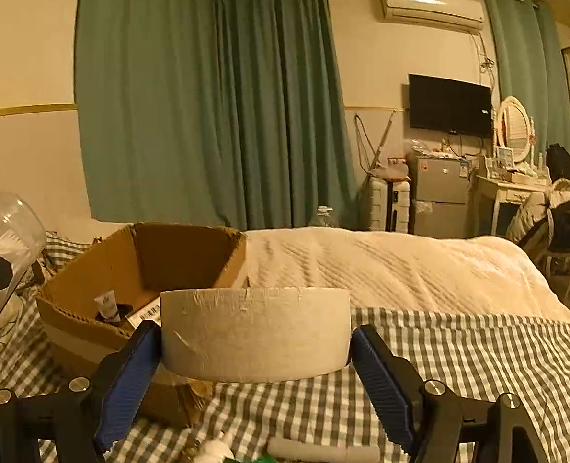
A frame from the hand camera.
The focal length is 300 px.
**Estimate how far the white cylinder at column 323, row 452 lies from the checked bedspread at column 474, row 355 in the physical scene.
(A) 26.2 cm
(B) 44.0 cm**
A

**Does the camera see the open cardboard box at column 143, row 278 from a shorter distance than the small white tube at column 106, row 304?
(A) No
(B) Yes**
A

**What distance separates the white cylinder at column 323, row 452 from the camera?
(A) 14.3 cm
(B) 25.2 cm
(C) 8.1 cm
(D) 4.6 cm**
B

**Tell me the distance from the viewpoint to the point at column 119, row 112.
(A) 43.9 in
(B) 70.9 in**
A

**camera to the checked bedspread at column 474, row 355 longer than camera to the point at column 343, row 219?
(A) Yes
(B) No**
B

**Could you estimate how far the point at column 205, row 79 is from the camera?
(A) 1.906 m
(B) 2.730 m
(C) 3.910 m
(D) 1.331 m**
A

